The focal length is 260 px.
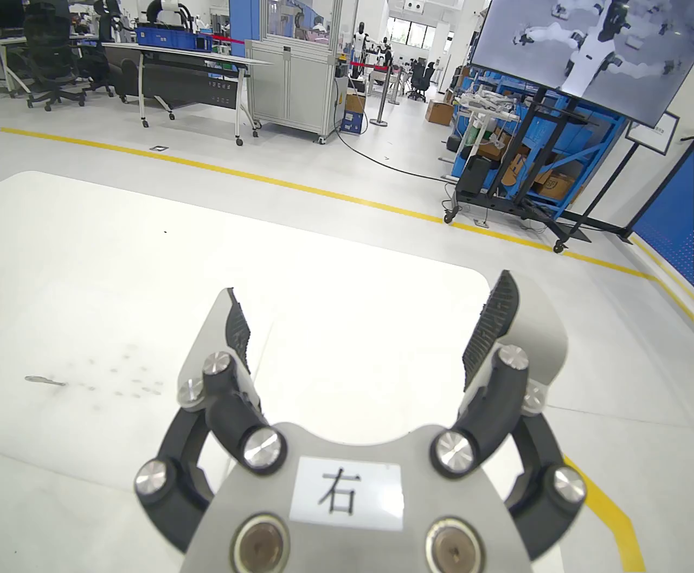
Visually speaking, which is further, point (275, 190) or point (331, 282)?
point (275, 190)

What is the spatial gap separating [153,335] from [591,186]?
3358mm

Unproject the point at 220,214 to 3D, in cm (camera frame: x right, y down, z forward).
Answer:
(-24.3, -10.9, 48.6)

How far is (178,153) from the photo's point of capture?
2.239m

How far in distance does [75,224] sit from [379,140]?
364.0 centimetres

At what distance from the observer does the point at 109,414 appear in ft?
0.761

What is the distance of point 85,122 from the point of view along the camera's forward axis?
2.488 metres

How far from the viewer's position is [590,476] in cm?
85.6

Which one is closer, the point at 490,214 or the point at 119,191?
the point at 119,191

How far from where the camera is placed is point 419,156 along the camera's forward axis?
327.2 centimetres

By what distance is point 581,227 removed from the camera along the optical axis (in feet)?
8.102

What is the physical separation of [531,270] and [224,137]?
3.077 m

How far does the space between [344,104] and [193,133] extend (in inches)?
76.49

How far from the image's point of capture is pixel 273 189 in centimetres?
204.7

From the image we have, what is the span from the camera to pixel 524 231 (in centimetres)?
221.8

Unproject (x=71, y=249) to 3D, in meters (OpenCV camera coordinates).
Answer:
(-0.427, -0.033, 0.364)

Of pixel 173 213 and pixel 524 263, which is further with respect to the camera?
pixel 524 263

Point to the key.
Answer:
[44, 380]
